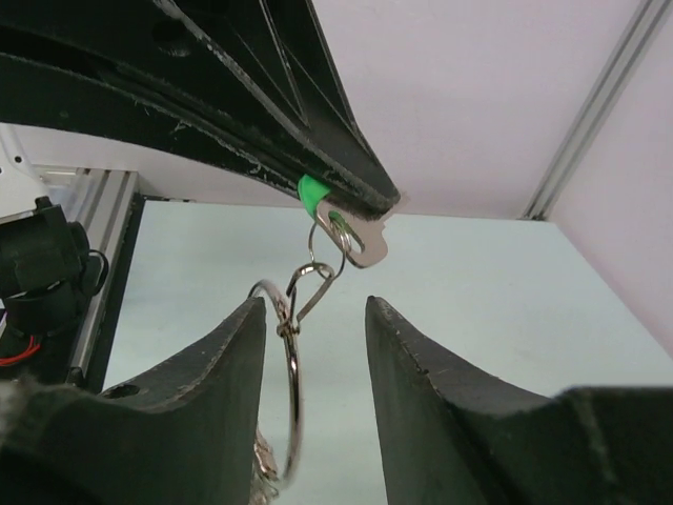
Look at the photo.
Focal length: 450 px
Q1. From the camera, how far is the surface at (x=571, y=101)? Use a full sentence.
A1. The surface at (x=571, y=101) appears at a camera distance of 0.752m.

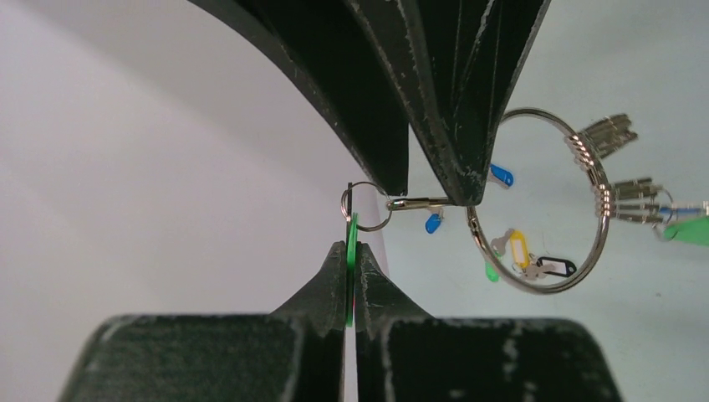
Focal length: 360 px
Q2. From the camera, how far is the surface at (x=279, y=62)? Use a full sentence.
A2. The surface at (x=279, y=62) appears at a camera distance of 0.128m.

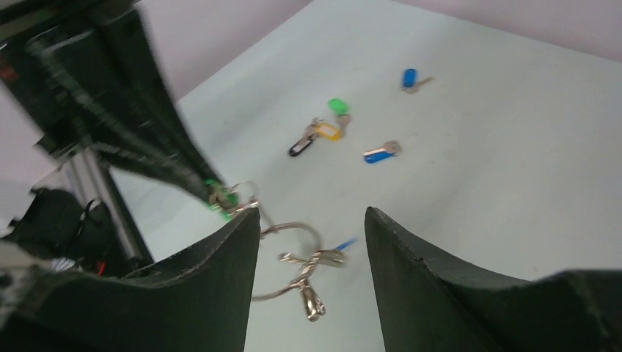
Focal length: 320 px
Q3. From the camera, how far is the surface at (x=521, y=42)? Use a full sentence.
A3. The surface at (x=521, y=42) appears at a camera distance of 0.530m.

